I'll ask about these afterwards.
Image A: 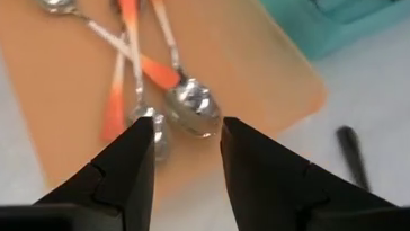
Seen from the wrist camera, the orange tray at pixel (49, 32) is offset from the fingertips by 101 millimetres left.
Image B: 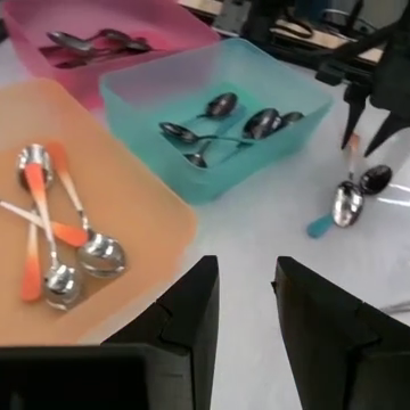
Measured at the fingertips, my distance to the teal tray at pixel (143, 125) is 309 millimetres.
